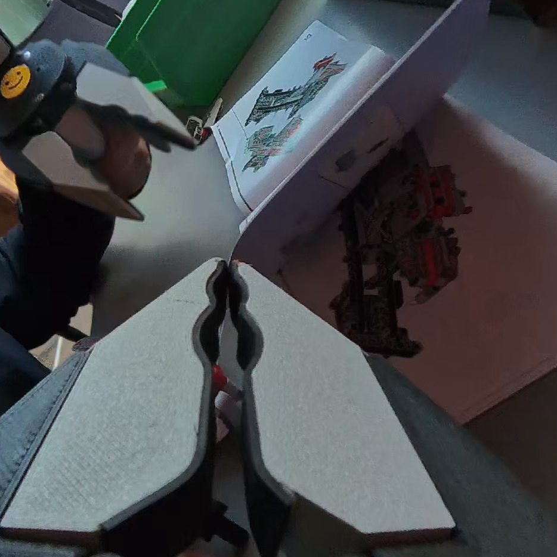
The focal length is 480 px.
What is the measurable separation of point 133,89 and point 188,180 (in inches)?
7.07

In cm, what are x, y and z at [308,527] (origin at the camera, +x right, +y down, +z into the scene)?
(0.4, 3.6, 6.7)

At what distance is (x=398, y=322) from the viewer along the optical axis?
20.8cm

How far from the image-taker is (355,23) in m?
0.391

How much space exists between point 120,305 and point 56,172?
170 mm

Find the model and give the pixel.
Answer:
(220,375)

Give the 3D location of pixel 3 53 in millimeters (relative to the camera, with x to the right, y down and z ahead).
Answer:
(-190, -152, 320)

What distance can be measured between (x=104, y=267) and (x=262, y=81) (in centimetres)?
25.2

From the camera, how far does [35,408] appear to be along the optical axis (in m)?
0.078

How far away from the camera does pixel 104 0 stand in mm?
2744

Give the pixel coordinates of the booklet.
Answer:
(300, 109)

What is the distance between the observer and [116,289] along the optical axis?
0.460 metres

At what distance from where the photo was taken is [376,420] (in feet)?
0.269

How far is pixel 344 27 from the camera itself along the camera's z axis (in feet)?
1.305

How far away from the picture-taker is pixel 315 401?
85mm
